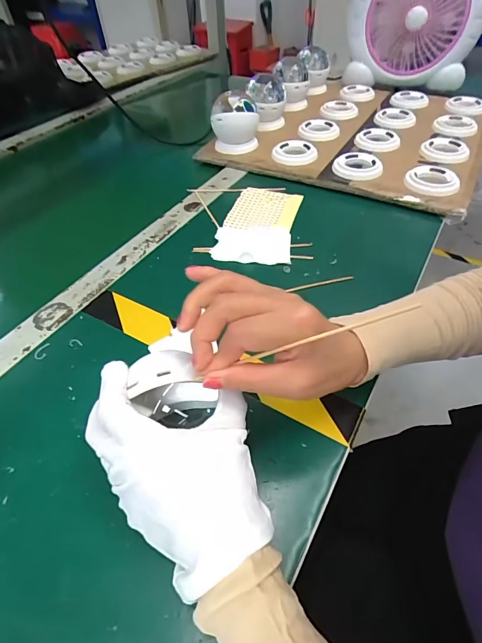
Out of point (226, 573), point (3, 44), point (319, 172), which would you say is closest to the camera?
point (226, 573)

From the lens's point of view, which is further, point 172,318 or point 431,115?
point 431,115

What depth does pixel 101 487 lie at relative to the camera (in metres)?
0.271

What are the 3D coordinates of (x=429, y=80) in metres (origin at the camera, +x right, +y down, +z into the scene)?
(0.421, -0.539, 0.833)

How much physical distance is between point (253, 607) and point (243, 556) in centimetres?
2.2

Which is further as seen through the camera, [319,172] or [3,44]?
[3,44]

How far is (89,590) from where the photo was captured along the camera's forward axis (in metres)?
0.236

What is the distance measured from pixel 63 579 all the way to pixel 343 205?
50.2cm

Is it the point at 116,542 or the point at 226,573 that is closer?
the point at 226,573

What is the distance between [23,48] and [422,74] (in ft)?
2.962

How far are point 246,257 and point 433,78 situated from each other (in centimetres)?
73.5

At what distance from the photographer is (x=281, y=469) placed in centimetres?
28.1

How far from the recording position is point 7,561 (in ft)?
0.805

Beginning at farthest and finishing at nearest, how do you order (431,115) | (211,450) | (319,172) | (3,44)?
(3,44) → (431,115) → (319,172) → (211,450)

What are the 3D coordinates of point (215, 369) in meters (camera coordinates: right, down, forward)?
(-0.016, 0.029, 0.229)

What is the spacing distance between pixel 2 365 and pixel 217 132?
0.500m

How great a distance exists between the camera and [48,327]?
38.6cm

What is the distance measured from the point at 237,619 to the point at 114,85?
48.31 inches

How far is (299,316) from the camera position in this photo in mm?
216

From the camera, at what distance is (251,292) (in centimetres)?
23.3

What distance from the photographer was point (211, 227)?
1.609 feet

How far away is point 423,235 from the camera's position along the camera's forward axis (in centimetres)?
48.6

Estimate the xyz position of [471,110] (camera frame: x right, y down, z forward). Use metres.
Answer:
(0.445, -0.406, 0.718)
